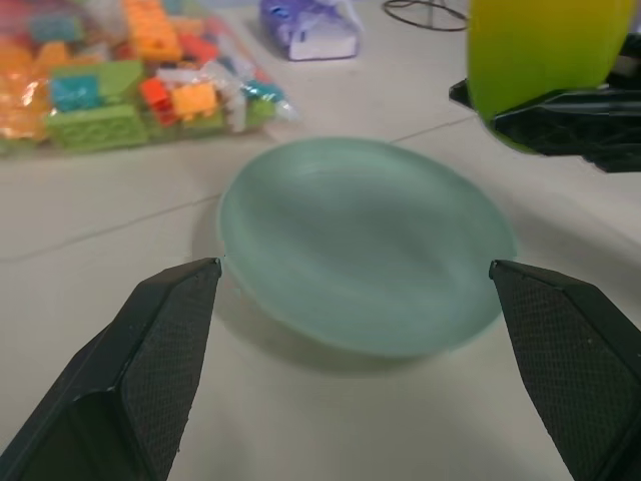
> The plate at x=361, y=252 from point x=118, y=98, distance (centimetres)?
About 20.0 centimetres apart.
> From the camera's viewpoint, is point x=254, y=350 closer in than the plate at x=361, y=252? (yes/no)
Yes
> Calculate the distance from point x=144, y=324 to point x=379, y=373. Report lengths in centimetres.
About 16.9 centimetres.
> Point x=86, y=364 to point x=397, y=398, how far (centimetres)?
Close to 17.3 centimetres.
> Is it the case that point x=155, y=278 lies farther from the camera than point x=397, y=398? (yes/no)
No
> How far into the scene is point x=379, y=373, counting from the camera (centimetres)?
It's roughly 21.2 centimetres from the lens.
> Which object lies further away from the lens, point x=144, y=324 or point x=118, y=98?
Point x=118, y=98 is further.
